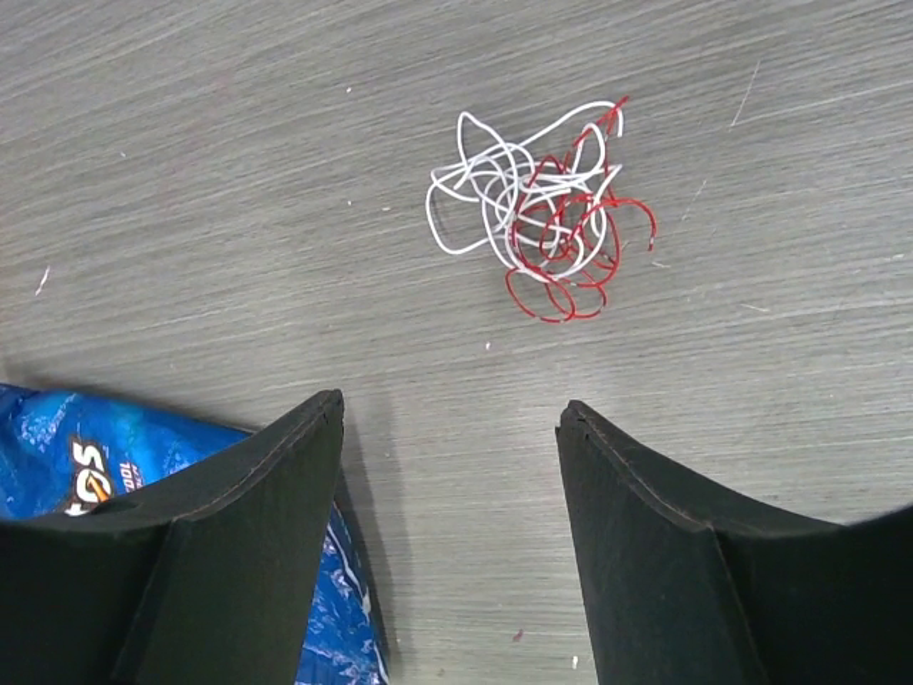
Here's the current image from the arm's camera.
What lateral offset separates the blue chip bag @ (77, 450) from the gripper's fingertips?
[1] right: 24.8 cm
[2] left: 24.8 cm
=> 2
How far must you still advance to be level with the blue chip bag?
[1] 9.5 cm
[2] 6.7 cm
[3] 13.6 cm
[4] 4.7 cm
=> 1
